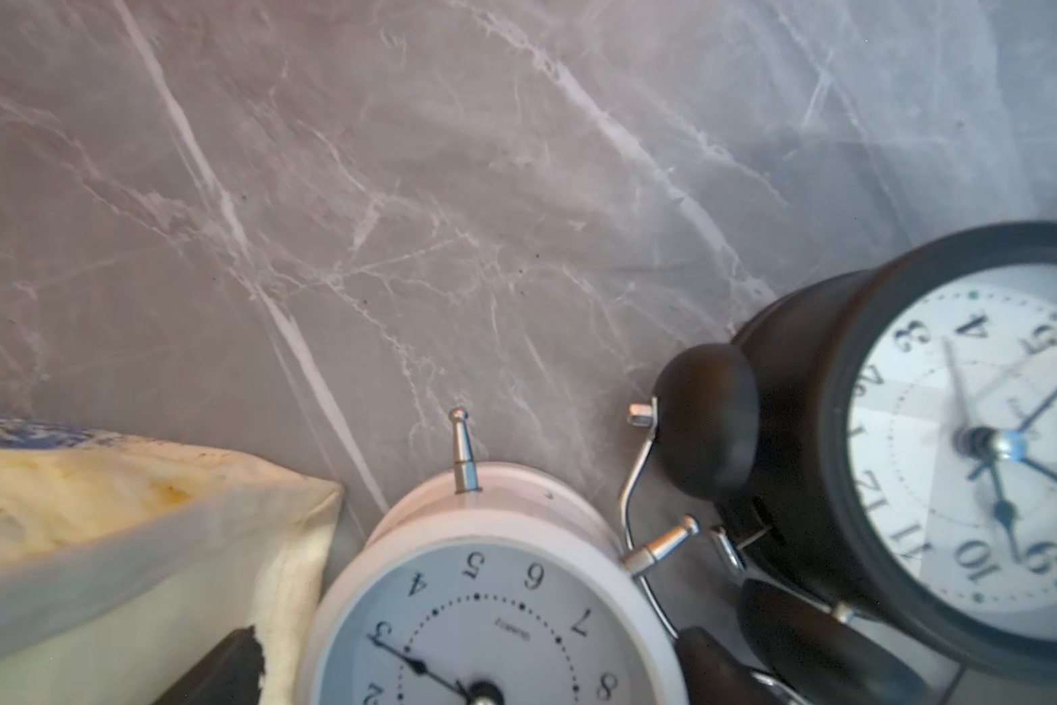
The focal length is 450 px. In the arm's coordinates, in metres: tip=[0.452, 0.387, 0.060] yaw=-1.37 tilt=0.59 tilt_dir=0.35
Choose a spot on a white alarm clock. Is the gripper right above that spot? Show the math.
White alarm clock: pixel (492, 685)
Spot straight below the gripper: (470, 654)
Error right in the picture ≈ 0.004 m
Error up in the picture ≈ -0.004 m
Picture right, in the arm's axes = (cos(yaw), sin(yaw)) = (cos(-1.37), sin(-1.37)) = (0.199, -0.980)
Picture up, in the arm's axes = (-sin(yaw), cos(yaw)) = (0.980, 0.199)
Move = error right * picture right + error up * picture up = 0.004 * (0.199, -0.980) + (-0.004) * (0.980, 0.199) = (-0.003, -0.005) m
Goal = tip + move = (0.452, 0.387) + (-0.003, -0.005) = (0.449, 0.382) m
Length of the move = sqrt((-0.003)^2 + (-0.005)^2) = 0.006 m
Lined up (within 0.02 m)? 0.006 < 0.02, so yes
